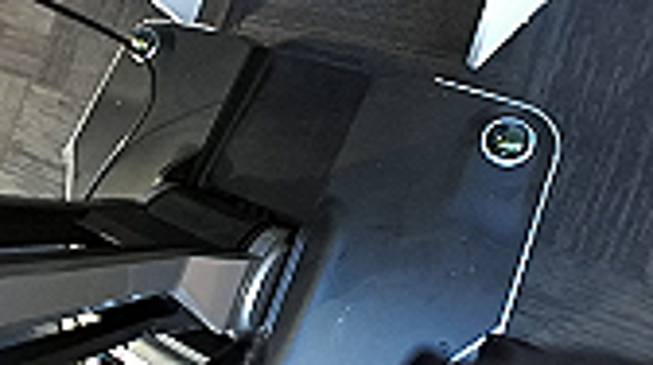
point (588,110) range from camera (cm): 60
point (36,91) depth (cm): 101
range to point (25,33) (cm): 105
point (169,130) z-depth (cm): 51
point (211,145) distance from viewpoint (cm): 50
